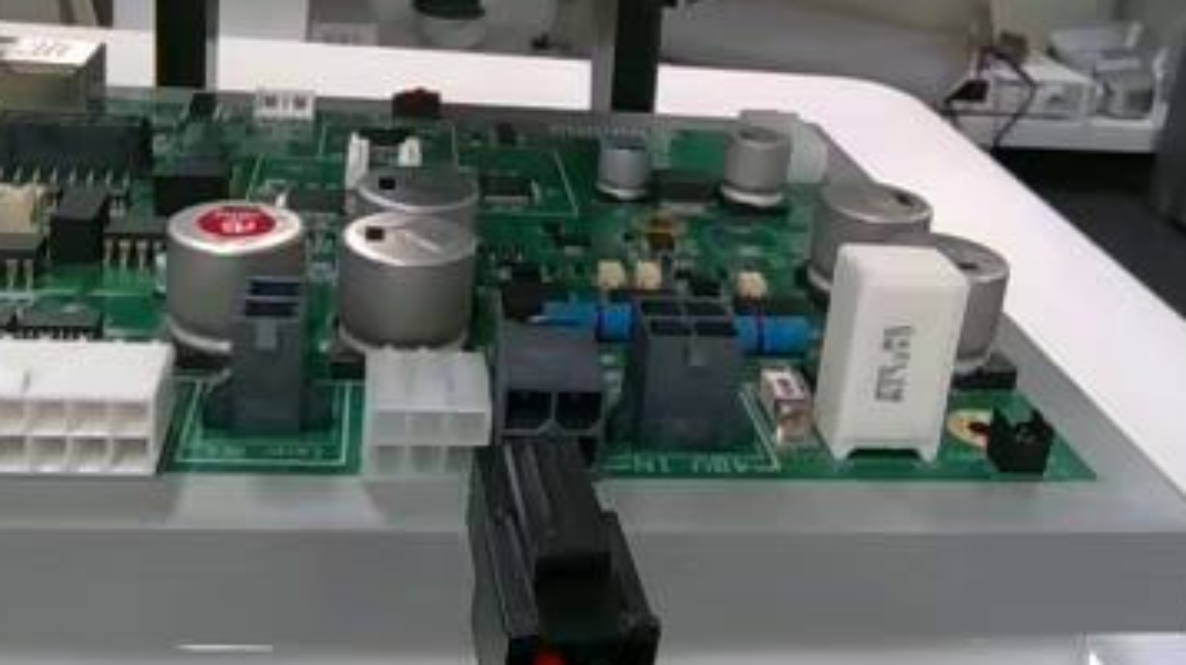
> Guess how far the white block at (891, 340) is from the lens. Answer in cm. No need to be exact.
Approximately 16 cm.
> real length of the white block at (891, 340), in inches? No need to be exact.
It's about 1 in long.
